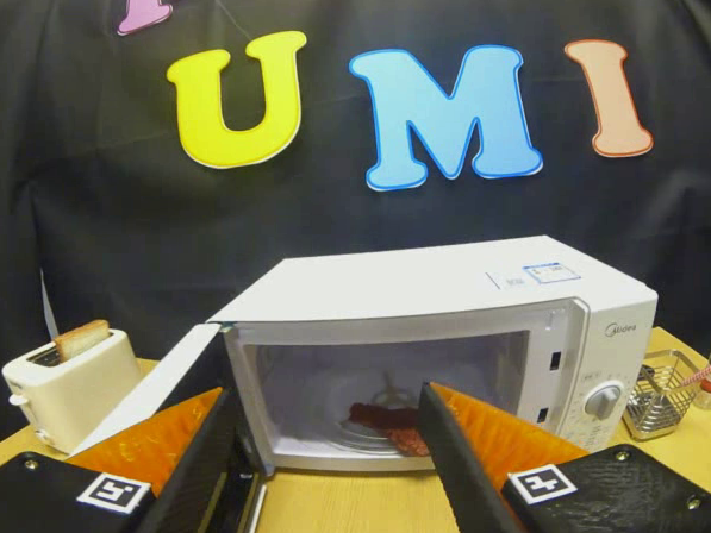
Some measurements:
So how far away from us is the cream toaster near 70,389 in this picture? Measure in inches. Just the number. 14.8
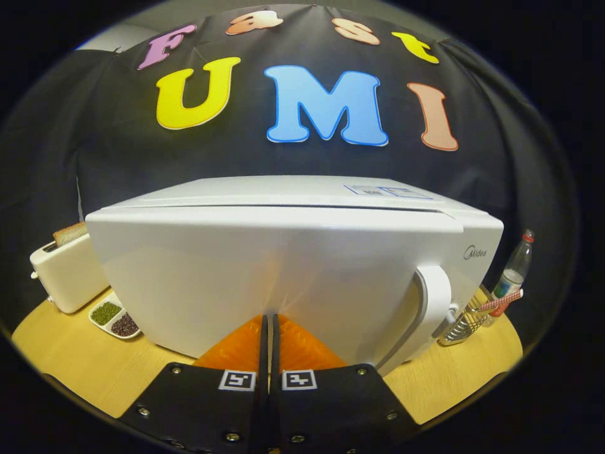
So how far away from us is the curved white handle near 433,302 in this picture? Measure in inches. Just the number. 3.7
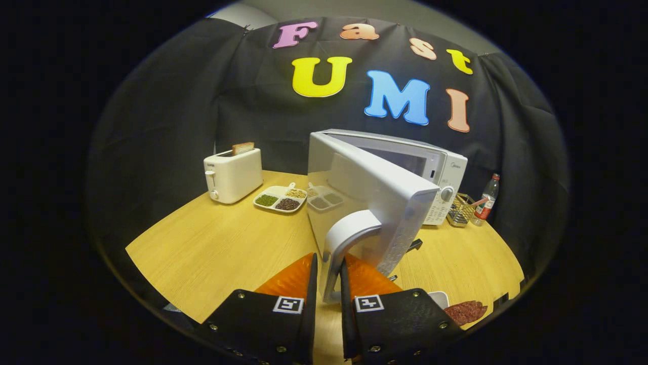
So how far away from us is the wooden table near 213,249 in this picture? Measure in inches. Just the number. 11.1
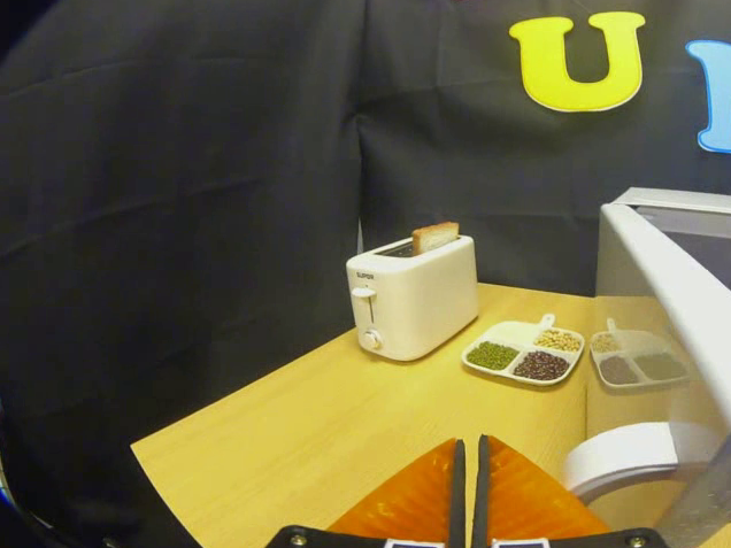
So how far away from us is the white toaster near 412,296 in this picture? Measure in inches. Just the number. 18.8
